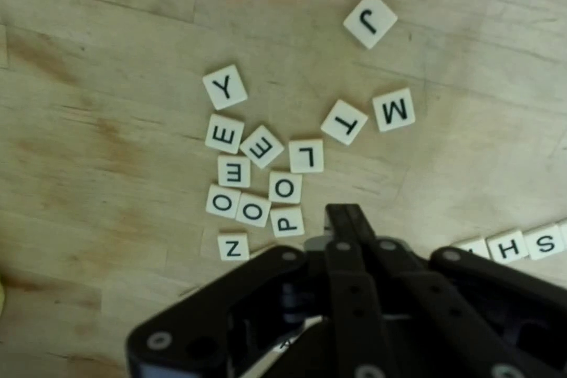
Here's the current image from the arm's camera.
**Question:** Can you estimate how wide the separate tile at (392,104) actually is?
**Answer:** Roughly 2 cm.

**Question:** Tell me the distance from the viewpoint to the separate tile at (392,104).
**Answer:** Roughly 20 cm.

